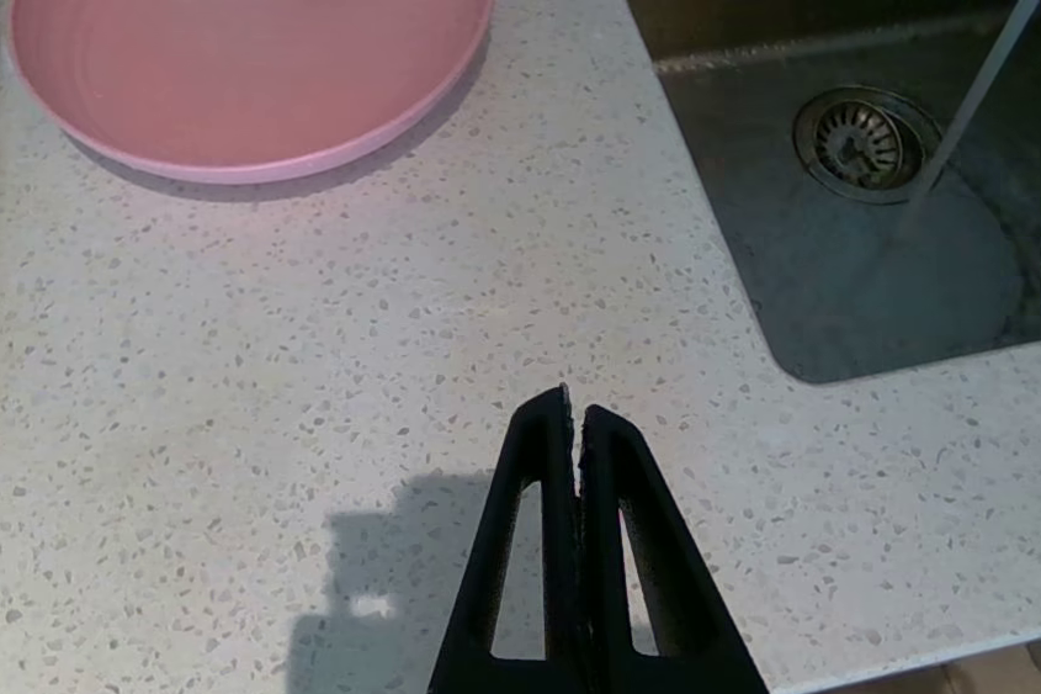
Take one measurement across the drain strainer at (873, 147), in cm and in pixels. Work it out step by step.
Physical size ≈ 10.5 cm
Opposite edges: (805, 107), (917, 173)
Apparent size = √((917 - 805)² + (173 - 107)²) = 130 px
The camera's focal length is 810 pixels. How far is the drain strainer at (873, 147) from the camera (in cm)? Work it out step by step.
Depth = focal length × physical size / apparent size = 810 × 10.5 / 130 = 65.4 cm
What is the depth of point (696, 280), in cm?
30.9
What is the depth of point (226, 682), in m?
0.25
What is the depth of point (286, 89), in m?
0.35
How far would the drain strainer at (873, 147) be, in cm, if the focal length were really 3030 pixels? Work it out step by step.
Depth = focal length × physical size / apparent size = 3030 × 10.5 / 130 = 244.7 cm
